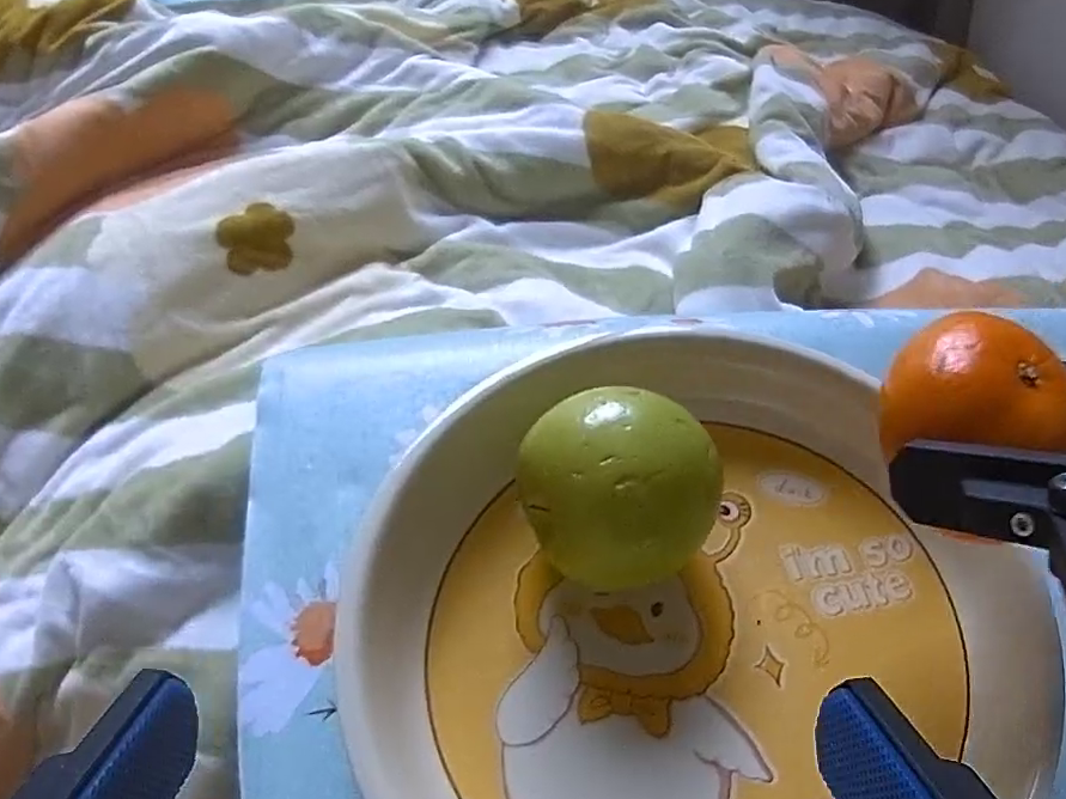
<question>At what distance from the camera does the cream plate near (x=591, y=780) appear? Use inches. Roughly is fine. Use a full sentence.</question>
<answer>The distance between the lens and the cream plate near (x=591, y=780) is 7in.</answer>
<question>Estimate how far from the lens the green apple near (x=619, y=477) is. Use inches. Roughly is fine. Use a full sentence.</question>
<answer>From where the picture was taken, the green apple near (x=619, y=477) is about 7in away.</answer>
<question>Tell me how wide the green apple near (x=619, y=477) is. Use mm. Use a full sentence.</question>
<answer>A grasp on the green apple near (x=619, y=477) requires a jaw opening of about 52mm.</answer>
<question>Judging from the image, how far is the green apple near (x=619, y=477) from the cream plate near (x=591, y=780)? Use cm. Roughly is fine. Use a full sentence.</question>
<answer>A straight line from the green apple near (x=619, y=477) to the cream plate near (x=591, y=780) would be 8cm long.</answer>
